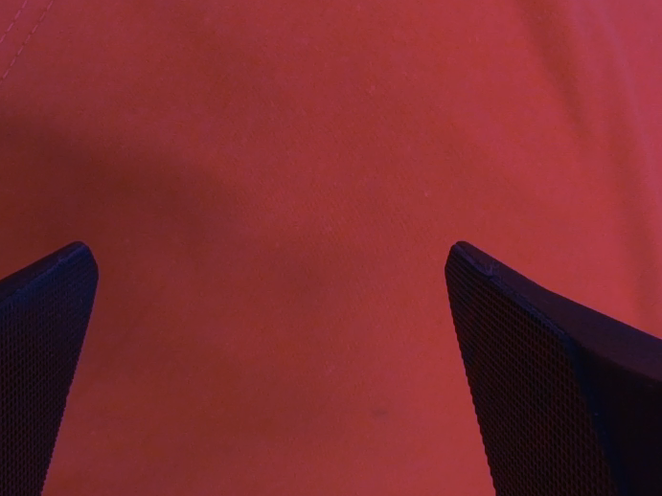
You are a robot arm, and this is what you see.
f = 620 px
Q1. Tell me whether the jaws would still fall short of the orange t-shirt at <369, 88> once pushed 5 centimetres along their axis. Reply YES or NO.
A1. YES

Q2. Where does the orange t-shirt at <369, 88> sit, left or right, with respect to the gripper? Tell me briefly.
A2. Measured against the claw, the orange t-shirt at <369, 88> lies right.

